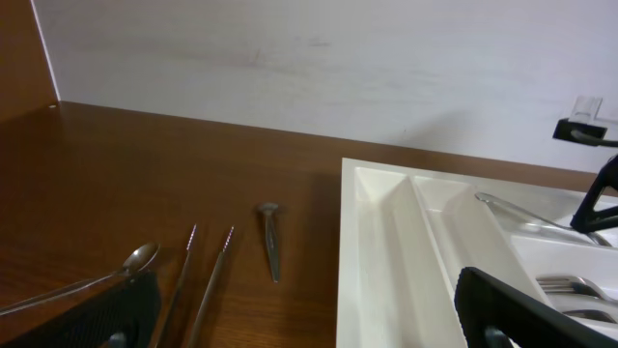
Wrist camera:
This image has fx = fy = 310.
> Checking alignment with the spoon seen at (140, 257): does the arm go left or right?
left
> The spoon seen at (140, 257) — how far ahead of the fingertips along the approach axis? Spell it out.
seventeen centimetres
